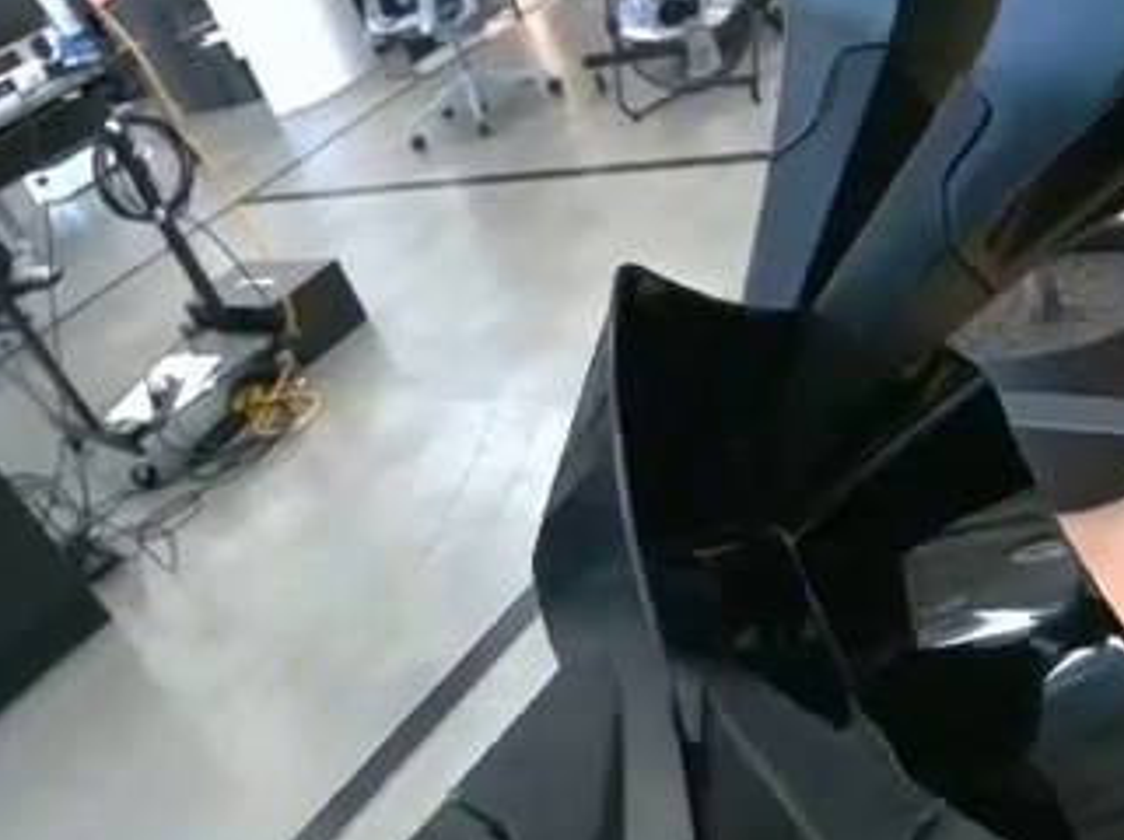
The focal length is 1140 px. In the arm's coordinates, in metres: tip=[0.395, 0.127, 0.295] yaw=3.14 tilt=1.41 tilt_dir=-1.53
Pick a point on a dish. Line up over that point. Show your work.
Dish: pixel (922, 631)
Spot straight below the gripper: (668, 711)
Error right in the image ≈ 0.033 m
Error up in the image ≈ 0.050 m
Image right, in the arm's axes = (cos(yaw), sin(yaw)) = (cos(3.14), sin(3.14)) = (-1.000, 0.002)
Image up, in the arm's axes = (-sin(yaw), cos(yaw)) = (-0.002, -1.000)
Move = error right × image right + error up × image up = 0.033 × (-1.000, 0.002) + 0.050 × (-0.002, -1.000) = (-0.033, -0.050) m
New position = tip + move = (0.395, 0.127) + (-0.033, -0.050) = (0.362, 0.077) m
Distance to move = √((-0.033)² + (-0.050)²) = 0.060 m
Lined up before the move (within 0.02 m)? 0.060 ≥ 0.02, so no
